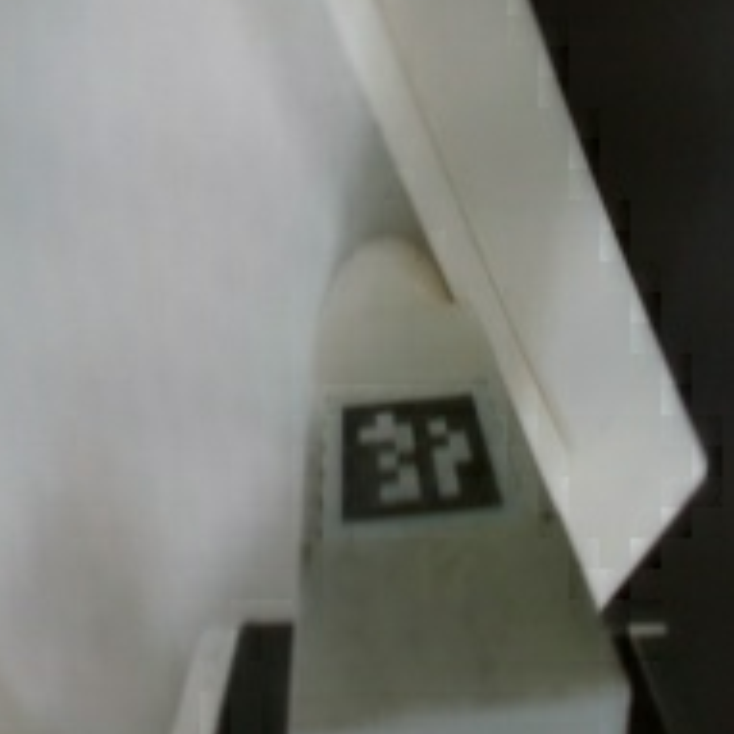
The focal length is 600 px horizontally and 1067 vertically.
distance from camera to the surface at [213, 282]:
14 cm
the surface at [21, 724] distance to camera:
16 cm
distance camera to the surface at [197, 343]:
14 cm
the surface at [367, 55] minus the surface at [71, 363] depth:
-4 cm
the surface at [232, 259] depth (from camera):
14 cm
